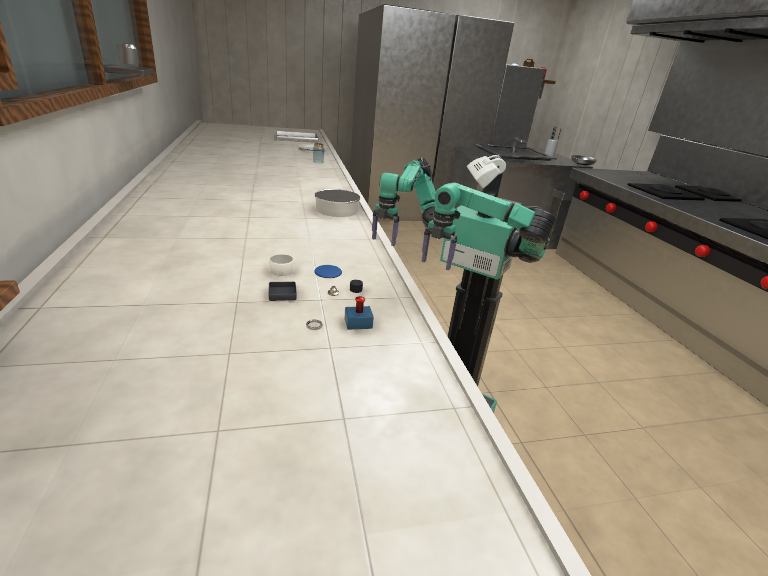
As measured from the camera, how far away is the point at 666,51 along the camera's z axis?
481.8cm

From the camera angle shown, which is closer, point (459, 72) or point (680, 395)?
point (680, 395)

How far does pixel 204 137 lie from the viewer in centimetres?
405.7

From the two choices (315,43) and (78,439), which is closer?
(78,439)

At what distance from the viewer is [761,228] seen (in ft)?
9.56

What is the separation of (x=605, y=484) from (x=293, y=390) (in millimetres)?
1812

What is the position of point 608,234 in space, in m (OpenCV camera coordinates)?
(2.157, -0.514, 4.091)

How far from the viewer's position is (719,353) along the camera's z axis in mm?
3080

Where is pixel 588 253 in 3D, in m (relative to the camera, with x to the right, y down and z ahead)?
(2.095, -0.353, 4.361)

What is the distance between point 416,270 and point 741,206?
2809mm

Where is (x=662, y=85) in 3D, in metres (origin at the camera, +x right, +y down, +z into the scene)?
(3.191, -2.320, 4.877)

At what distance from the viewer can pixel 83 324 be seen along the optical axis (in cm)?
131.6

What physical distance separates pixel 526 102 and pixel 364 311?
4.56 metres

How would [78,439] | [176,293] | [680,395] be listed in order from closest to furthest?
[78,439], [176,293], [680,395]

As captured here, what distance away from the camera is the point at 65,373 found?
3.683ft

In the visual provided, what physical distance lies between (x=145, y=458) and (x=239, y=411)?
21.9 centimetres

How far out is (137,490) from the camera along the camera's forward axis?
2.802 ft

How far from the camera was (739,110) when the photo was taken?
3.80 m

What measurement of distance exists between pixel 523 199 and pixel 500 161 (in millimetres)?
3488

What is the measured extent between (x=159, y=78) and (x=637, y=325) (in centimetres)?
465.7

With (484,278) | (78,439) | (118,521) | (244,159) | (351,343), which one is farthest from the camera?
(244,159)

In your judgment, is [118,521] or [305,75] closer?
[118,521]

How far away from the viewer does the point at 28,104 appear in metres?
1.53
